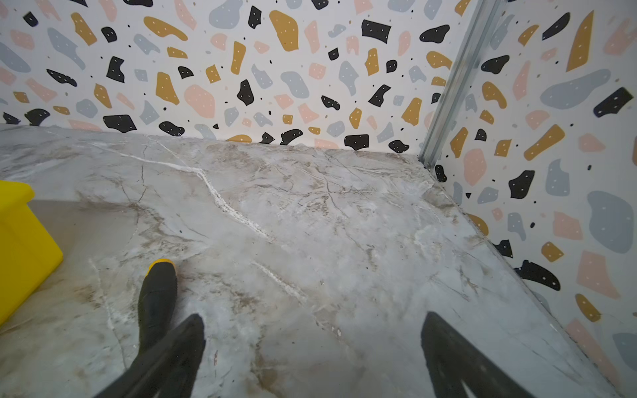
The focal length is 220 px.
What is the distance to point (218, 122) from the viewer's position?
468 mm

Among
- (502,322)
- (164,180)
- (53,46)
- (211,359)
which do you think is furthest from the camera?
(53,46)

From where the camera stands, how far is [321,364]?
0.172 metres

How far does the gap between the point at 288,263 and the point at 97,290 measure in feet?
0.560

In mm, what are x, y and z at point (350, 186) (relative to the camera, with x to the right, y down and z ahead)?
(59, -15, 365)

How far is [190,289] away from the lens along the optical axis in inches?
8.15

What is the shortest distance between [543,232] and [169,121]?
25.64 inches

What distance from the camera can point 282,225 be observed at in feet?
0.925

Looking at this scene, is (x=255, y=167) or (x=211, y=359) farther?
(x=255, y=167)

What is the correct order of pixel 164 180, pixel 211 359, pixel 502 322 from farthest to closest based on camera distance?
1. pixel 164 180
2. pixel 502 322
3. pixel 211 359

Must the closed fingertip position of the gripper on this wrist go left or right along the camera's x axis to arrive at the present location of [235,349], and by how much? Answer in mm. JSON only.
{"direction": "left", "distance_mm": 60}

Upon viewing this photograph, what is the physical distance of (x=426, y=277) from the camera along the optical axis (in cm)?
24.2

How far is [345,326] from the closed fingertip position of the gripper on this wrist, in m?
0.119

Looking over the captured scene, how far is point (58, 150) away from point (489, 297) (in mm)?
632

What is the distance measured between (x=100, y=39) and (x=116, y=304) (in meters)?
0.436

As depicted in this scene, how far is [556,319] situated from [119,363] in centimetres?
45.0

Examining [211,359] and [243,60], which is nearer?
[211,359]

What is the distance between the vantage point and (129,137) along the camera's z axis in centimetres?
41.9

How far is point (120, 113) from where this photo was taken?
448 mm

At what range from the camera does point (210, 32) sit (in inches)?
15.16

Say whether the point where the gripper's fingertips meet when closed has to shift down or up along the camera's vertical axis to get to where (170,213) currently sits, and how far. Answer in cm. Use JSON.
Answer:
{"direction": "up", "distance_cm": 3.1}

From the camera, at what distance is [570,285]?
0.262 m

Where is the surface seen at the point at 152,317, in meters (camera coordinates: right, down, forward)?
(-0.119, 0.084, 0.165)

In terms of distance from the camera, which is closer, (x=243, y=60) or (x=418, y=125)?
(x=243, y=60)

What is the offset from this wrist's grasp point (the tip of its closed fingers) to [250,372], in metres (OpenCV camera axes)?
(-0.045, 0.070, 0.069)

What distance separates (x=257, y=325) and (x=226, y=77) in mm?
409

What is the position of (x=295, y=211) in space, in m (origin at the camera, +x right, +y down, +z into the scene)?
(-0.025, 0.019, 0.305)
